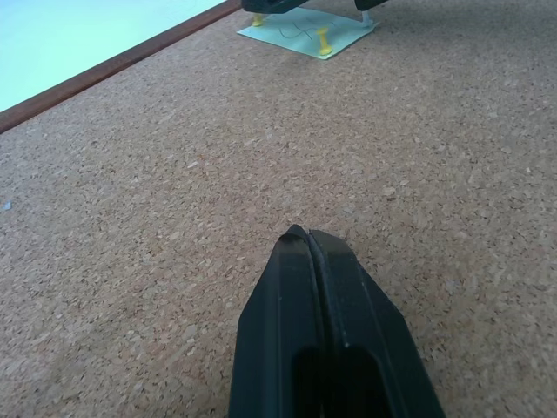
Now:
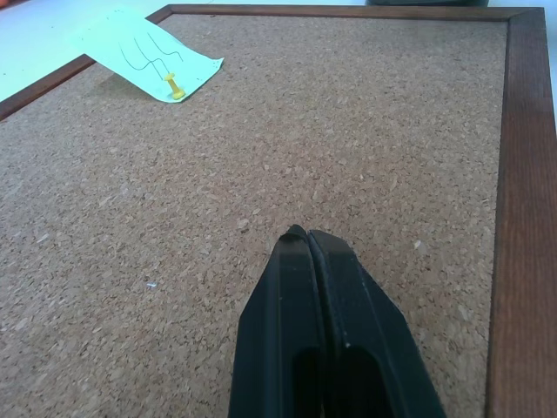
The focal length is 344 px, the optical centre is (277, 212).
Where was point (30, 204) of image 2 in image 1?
[181, 131]
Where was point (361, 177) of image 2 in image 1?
[527, 170]
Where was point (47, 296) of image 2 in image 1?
[196, 217]
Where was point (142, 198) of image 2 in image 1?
[286, 146]
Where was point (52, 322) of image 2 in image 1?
[200, 241]
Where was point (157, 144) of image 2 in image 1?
[302, 97]
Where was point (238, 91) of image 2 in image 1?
[388, 56]
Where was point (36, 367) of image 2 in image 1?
[186, 276]
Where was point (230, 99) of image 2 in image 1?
[379, 63]
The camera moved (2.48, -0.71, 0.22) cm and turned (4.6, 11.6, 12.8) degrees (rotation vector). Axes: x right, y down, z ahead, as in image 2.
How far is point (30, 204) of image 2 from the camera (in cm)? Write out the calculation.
Same point in image 1: (181, 131)
Lens distortion: small
With the camera's turn undone = (181, 131) rotated by (-4.6, -11.6, -12.8) degrees = (89, 187)
Disparity in x = 89 - 30 = 59 px
Pixels from centre = 89 - 277 = -188 px
Depth = (focal length × move right - pixels from centre × move ahead) / disparity = (344 × 2.48 - (-188) × 0.22) / 59 = (853.12 - (-41.36)) / 59 = 894.48 / 59 = 15.2 cm
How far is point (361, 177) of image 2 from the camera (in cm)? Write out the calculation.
Same point in image 1: (527, 170)
Lens distortion: small
With the camera's turn undone = (527, 170) rotated by (-4.6, -11.6, -12.8) degrees = (421, 160)
Disparity in x = 421 - 361 = 60 px
Pixels from centre = 421 - 277 = 144 px
Depth = (focal length × move right - pixels from centre × move ahead) / disparity = (344 × 2.48 - 144 × 0.22) / 60 = (853.12 - 31.68) / 60 = 821.44 / 60 = 13.7 cm
